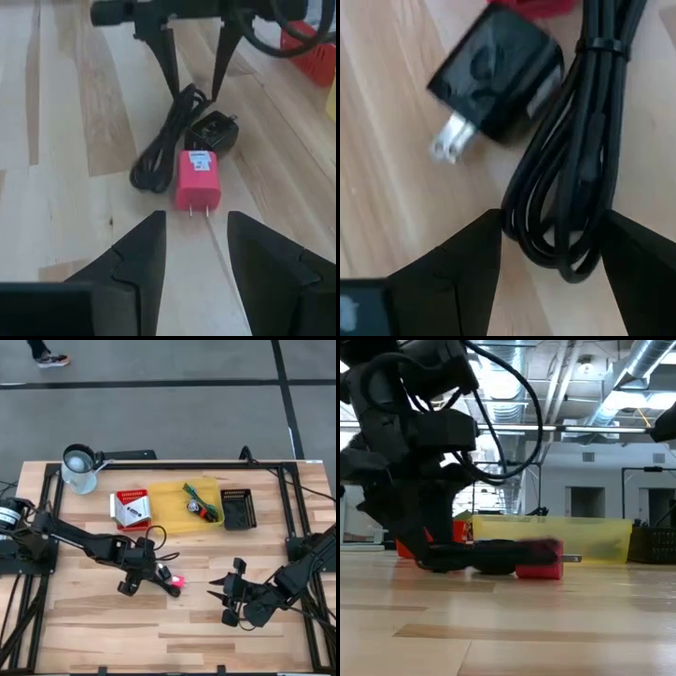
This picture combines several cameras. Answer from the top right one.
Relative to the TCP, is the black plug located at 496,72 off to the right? no
